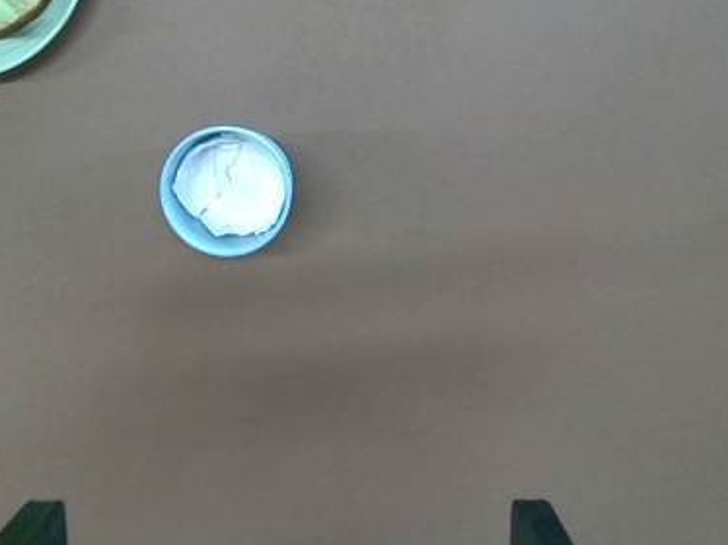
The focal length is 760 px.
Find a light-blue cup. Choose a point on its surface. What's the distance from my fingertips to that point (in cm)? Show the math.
Where the fingertips would meet: pixel (291, 517), depth ≈ 16.4 cm
Light-blue cup: pixel (183, 222), depth ≈ 49.5 cm
Ahead = object depth - fingertip depth = 49.5 - 16.4 = 33.1 cm
Right of the fingertips ≈ -9.1 cm
Down from the fingertips ≈ -6.8 cm
Total distance = √(ahead² + right² + down²) = √(33.1² + (-9.1)² + (-6.8)²) = 35.0 cm
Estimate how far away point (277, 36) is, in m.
0.541
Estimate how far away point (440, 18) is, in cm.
53.6
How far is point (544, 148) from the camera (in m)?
0.551
